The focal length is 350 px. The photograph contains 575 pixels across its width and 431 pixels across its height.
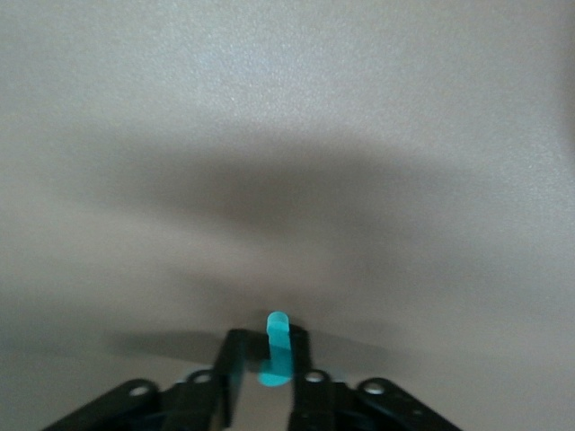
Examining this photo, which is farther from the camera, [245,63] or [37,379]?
[37,379]

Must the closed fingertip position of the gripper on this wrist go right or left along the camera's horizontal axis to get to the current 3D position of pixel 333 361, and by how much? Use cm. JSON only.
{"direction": "right", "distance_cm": 3.0}

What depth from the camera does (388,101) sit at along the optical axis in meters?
0.132

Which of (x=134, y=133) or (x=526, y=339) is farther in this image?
(x=526, y=339)

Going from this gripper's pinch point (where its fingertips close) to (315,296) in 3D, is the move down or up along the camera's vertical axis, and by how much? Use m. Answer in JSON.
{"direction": "up", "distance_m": 0.029}

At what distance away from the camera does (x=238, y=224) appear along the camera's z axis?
14.1cm

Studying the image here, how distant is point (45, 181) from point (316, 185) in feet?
0.346

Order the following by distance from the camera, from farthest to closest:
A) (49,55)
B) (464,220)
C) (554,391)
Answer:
(554,391)
(464,220)
(49,55)

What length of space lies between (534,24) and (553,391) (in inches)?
6.60

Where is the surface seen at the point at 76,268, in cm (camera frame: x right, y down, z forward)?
(-8.9, 2.0, 14.3)

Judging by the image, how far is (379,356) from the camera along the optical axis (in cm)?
16.1

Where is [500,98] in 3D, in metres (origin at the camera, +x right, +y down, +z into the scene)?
(0.081, -0.047, 0.133)

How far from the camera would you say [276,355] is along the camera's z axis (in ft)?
0.479

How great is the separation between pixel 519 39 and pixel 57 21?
0.543ft

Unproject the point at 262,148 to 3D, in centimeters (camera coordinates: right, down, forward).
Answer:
(-1.1, -2.7, 13.4)

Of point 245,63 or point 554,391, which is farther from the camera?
point 554,391

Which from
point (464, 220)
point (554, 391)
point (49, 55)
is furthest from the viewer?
point (554, 391)

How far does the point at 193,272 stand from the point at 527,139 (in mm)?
146

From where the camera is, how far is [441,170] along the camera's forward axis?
0.139m

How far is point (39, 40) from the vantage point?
121 millimetres

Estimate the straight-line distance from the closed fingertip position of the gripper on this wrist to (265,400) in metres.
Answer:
0.024

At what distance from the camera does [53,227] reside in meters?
0.138

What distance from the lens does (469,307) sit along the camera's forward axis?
0.157m

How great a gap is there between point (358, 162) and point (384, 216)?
2.5 centimetres

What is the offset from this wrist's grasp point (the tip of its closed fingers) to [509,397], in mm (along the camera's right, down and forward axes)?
(119, 26, 7)

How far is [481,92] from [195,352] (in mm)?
160

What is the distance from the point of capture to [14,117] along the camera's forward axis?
0.127m
